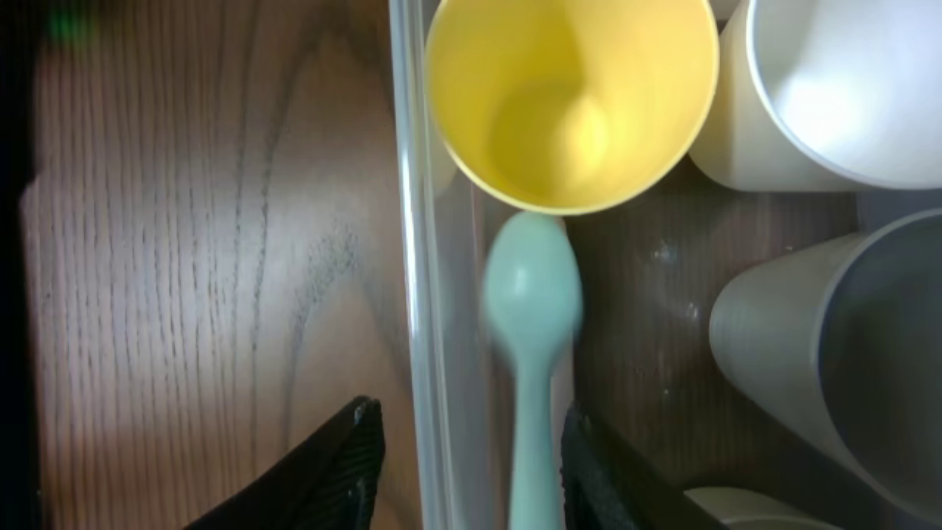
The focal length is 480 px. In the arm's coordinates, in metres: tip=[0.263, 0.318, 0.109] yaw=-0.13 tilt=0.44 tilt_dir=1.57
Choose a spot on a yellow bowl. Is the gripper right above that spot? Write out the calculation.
Yellow bowl: pixel (570, 81)
Going straight down, the gripper lands at: (483, 344)
Error right in the picture: about 0.035 m
Error up in the picture: about 0.111 m
Picture right, in the arm's axes = (cos(yaw), sin(yaw)) = (cos(-0.13), sin(-0.13)) = (0.992, -0.130)
Picture up, in the arm's axes = (-sin(yaw), cos(yaw)) = (0.130, 0.992)
Move = error right * picture right + error up * picture up = 0.035 * (0.992, -0.130) + 0.111 * (0.130, 0.992) = (0.049, 0.106) m
New position = tip + move = (0.263, 0.318) + (0.049, 0.106) = (0.312, 0.424) m
Distance to move = sqrt(0.049^2 + 0.106^2) = 0.117 m
Lined up (within 0.02 m)? 0.117 >= 0.02, so no
